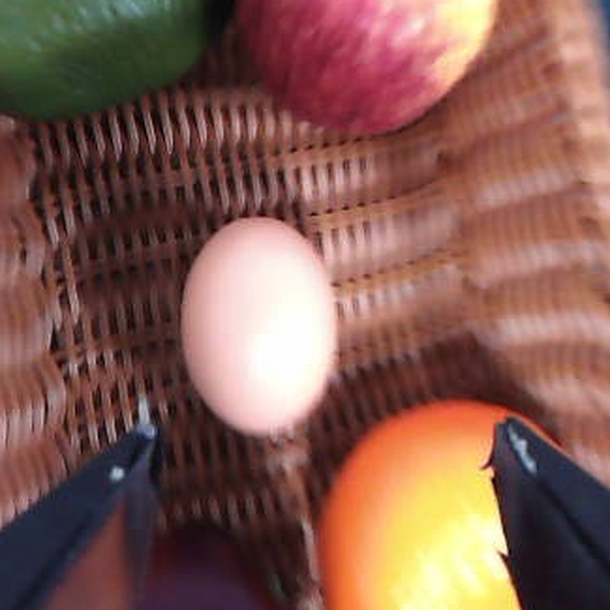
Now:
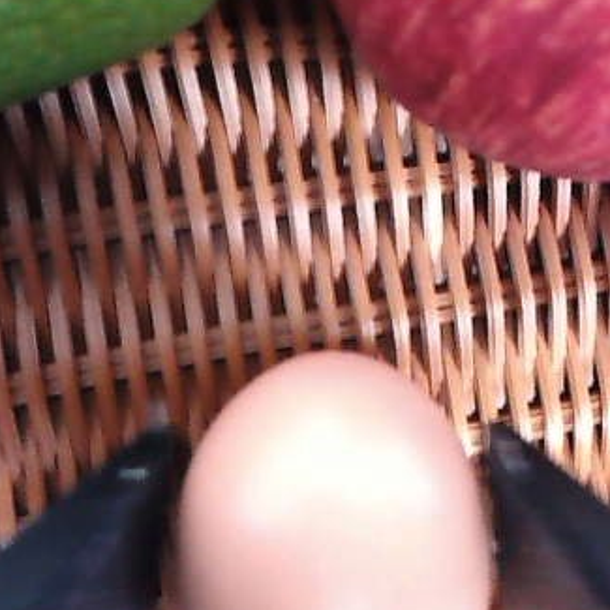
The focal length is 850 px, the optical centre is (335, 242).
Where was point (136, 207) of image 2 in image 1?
[156, 175]
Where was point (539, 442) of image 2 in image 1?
[371, 298]
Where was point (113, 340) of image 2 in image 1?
[145, 243]
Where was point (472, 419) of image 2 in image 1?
[334, 287]
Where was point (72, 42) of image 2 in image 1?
[141, 73]
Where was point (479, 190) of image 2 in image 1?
[329, 164]
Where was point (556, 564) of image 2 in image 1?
on the gripper
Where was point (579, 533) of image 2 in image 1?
on the gripper
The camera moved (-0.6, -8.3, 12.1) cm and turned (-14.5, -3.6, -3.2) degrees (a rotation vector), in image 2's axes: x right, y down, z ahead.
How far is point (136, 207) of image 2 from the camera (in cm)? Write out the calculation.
Same point in image 1: (156, 175)
Lens distortion: small
Corrected for the turn = (156, 175) rotated by (14.5, 3.6, 3.2) degrees = (213, -58)
Disparity in y = -58 - 207 = -265 px
Pixels from centre = -58 - 242 = -300 px
Depth = (focal length * move down - pixels from centre * move ahead) / disparity = (850 * (-8.3) - (-300) * 12.1) / (-265) = (-7055 - (-3630)) / (-265) = -3425 / (-265) = 12.9 cm
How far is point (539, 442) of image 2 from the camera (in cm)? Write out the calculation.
Same point in image 1: (371, 298)
Lens distortion: small
Corrected for the turn = (371, 298) rotated by (14.5, 3.6, 3.2) degrees = (429, 84)
Disparity in y = 84 - 442 = -358 px
Pixels from centre = 84 - 242 = -158 px
Depth = (focal length * move down - pixels from centre * move ahead) / disparity = (850 * (-8.3) - (-158) * 12.1) / (-358) = (-7055 - (-1911.8)) / (-358) = -5143.2 / (-358) = 14.4 cm
